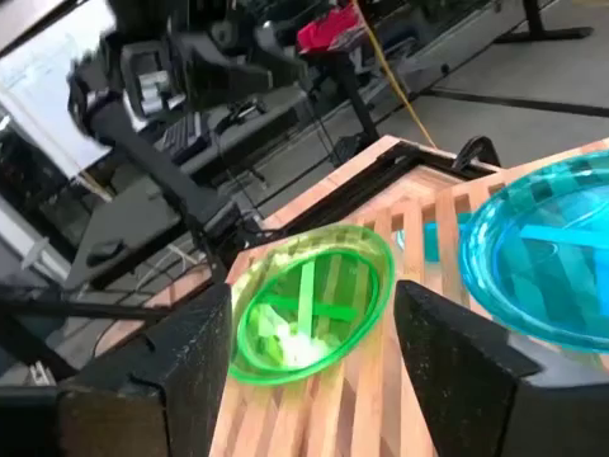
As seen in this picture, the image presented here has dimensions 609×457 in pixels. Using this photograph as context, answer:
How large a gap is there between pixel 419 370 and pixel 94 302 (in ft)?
2.264

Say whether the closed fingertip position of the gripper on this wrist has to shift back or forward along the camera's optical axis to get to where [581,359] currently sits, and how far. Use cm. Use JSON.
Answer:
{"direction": "forward", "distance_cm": 9.7}

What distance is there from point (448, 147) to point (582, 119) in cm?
65.9

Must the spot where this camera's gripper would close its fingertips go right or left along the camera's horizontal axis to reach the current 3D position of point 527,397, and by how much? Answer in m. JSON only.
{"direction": "right", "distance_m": 0.028}

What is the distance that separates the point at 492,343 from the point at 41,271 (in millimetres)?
2684

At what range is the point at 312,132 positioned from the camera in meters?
3.840

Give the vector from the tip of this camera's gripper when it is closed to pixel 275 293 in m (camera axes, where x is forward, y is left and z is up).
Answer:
(0.254, 0.029, -0.039)

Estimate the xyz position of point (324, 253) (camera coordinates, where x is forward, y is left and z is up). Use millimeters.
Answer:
(374, -17, -22)

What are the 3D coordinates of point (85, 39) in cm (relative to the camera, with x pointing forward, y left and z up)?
(296.8, 164.5, 141.6)

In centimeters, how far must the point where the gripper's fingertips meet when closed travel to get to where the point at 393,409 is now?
15.5

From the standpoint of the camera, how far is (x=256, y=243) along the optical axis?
756 mm

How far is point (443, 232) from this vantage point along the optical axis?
12.92 inches

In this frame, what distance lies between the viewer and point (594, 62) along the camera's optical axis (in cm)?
247.8

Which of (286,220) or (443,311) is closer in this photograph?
(443,311)

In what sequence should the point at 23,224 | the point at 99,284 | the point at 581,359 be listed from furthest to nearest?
the point at 23,224
the point at 99,284
the point at 581,359

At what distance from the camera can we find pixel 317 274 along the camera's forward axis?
358 mm

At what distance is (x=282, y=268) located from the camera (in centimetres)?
38.8

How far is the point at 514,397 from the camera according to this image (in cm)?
6.3

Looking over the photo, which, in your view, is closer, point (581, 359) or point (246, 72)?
point (581, 359)

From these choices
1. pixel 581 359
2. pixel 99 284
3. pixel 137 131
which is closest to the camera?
pixel 581 359

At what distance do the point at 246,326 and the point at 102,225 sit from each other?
113.1 centimetres

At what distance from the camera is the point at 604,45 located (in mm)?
2577

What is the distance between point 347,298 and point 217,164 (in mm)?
761

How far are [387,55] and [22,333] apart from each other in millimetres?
3399

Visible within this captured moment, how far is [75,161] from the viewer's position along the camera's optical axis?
3163mm

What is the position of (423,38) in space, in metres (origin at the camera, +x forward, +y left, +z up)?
(3.522, -0.990, 1.594)

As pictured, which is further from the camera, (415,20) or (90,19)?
(415,20)
